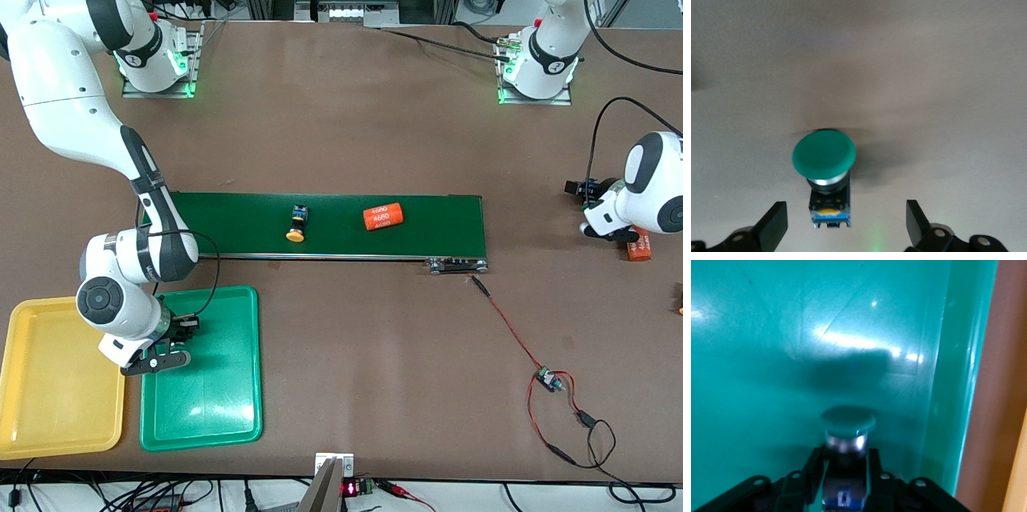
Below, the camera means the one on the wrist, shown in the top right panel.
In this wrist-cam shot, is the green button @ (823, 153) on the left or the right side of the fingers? I'd say left.
